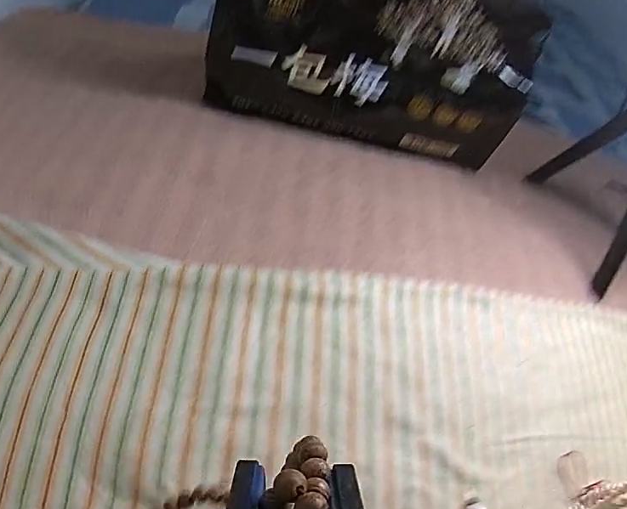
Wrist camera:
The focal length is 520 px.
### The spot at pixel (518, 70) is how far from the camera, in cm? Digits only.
36.2

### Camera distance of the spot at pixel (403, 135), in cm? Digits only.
39.5

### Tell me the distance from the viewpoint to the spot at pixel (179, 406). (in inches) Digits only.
8.5

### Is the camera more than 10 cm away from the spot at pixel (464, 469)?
yes

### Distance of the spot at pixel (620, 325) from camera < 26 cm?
no

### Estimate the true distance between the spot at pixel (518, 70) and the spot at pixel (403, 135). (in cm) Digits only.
10.5

